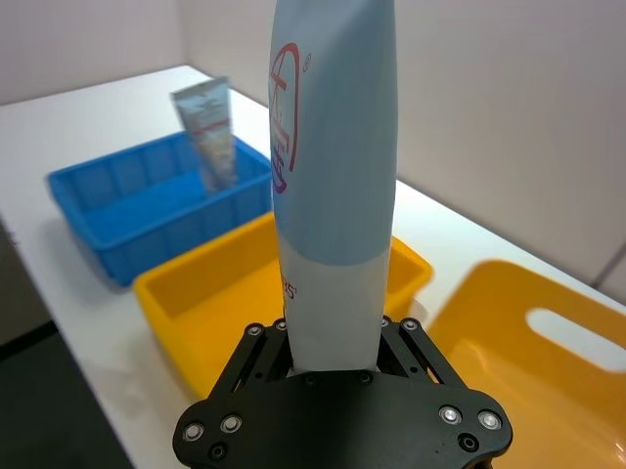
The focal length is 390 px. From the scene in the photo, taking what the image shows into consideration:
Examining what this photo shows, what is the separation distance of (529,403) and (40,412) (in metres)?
1.144

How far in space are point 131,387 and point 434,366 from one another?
1.034ft

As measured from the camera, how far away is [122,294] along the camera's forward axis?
1.393 feet

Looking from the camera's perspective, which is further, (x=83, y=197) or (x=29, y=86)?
(x=29, y=86)

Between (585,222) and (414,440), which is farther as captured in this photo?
(585,222)

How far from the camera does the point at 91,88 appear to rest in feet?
2.731

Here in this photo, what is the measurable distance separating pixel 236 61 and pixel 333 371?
78.6 centimetres

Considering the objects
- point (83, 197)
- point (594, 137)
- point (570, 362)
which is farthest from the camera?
point (83, 197)

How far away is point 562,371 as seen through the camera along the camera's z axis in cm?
33.6

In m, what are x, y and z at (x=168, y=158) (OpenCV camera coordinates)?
(-0.214, -0.110, 0.561)

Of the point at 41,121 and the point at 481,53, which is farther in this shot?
the point at 41,121

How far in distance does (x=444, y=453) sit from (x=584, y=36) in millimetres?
384

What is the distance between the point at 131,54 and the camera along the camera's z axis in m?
0.880

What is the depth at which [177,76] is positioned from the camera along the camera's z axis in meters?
0.886

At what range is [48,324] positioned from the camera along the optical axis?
1.112 metres

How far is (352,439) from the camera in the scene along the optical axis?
0.101 m

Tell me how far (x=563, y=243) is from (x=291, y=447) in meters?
0.438

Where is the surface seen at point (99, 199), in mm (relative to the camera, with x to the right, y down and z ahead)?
(-298, -47, 527)

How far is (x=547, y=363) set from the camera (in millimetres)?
343

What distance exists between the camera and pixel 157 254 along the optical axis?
43.7cm

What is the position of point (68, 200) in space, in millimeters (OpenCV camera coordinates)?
(-285, -38, 442)

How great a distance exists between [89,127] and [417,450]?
0.805 meters

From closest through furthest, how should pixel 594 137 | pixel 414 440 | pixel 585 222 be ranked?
pixel 414 440, pixel 594 137, pixel 585 222
